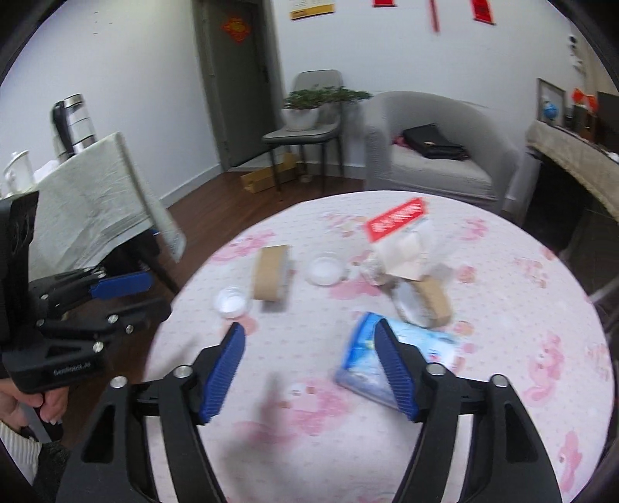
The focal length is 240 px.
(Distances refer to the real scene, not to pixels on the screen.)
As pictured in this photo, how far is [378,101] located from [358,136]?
506 millimetres

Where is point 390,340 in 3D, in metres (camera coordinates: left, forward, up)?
(-0.034, 0.091, -0.033)

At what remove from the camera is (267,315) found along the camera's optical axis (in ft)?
0.634

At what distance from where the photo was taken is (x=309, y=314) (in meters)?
0.190

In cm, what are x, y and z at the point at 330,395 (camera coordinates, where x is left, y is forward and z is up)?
(-1.4, 13.7, -8.8)

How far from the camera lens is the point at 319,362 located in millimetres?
157

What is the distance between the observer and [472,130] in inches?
33.86

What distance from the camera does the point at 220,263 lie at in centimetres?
25.2

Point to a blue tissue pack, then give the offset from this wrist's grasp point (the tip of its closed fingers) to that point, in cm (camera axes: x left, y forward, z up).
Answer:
(369,355), offset (-3.7, 0.8, -2.3)

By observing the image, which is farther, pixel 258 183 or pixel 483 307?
pixel 258 183

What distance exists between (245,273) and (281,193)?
1.450m

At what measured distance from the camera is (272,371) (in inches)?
6.07

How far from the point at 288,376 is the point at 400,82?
5.279ft

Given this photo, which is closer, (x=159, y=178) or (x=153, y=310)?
(x=153, y=310)

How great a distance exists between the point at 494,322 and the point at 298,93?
138.4 centimetres

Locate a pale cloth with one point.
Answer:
(93,209)

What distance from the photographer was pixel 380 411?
123 millimetres

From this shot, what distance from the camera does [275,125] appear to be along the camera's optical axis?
2.595 m

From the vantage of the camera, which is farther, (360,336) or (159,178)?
(159,178)
